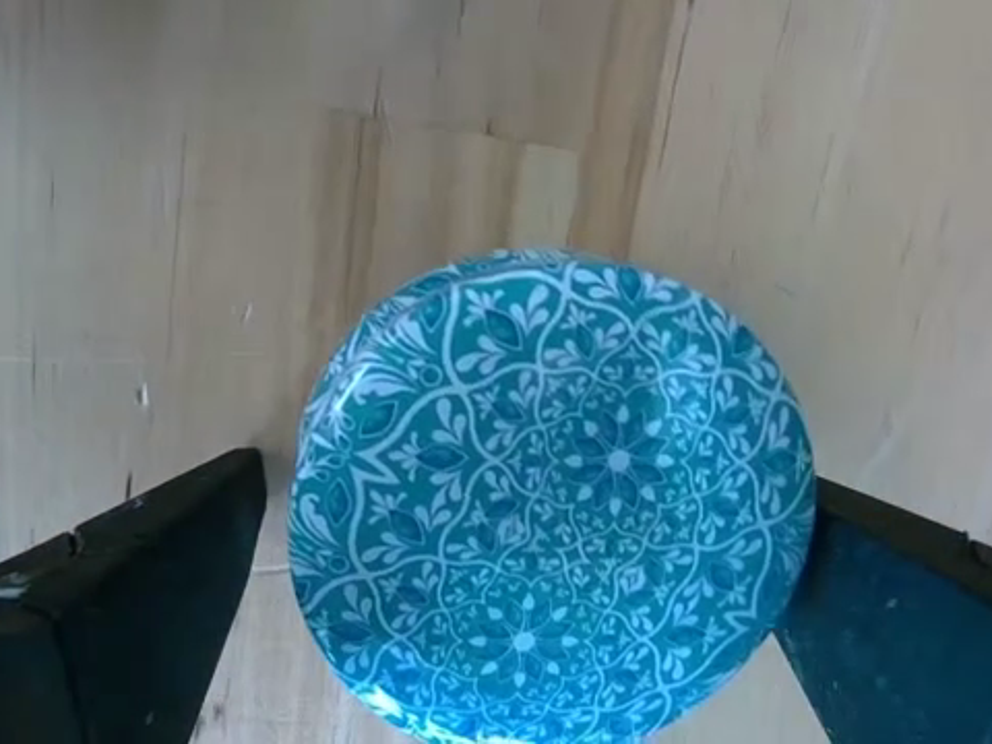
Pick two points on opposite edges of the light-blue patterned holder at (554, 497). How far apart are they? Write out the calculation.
Physical span ≈ 6.3 cm
Edges: (292, 497), (815, 497)
Span in the image = 815 − 292 = 523 px
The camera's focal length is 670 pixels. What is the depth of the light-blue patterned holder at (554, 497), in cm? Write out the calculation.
Depth = focal length × physical span ÷ span in the image = 670 × 6.3 ÷ 523 = 8.1 cm
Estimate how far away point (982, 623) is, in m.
0.062
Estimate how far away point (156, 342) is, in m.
0.099
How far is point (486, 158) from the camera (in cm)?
10.0
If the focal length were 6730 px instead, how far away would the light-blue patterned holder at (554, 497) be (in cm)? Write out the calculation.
Depth = focal length × physical span ÷ span in the image = 6730 × 6.3 ÷ 523 = 81.1 cm
